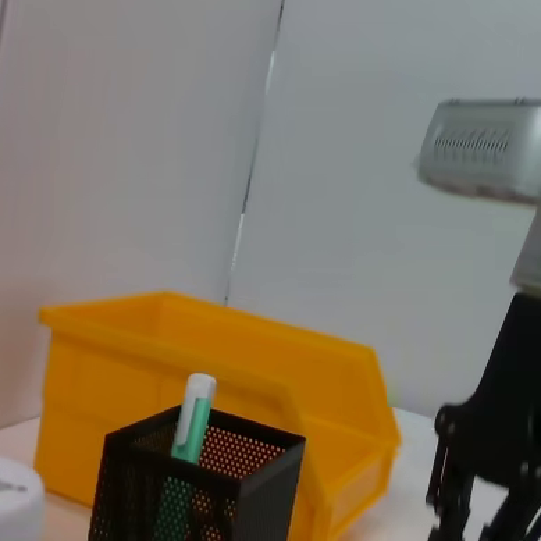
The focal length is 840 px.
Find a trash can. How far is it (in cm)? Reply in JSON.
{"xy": [220, 345], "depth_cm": 64.4}
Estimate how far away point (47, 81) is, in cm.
62.2
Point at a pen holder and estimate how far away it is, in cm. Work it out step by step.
Pixel: (199, 484)
Edges: (99, 474), (298, 474)
Apparent size = 298 - 99 = 199 px
True size ≈ 9.3 cm
Distance from the camera = focal length * true size / apparent size = 840 * 9.3 / 199 = 39.3 cm
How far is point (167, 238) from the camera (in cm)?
82.8
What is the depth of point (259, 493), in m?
0.38
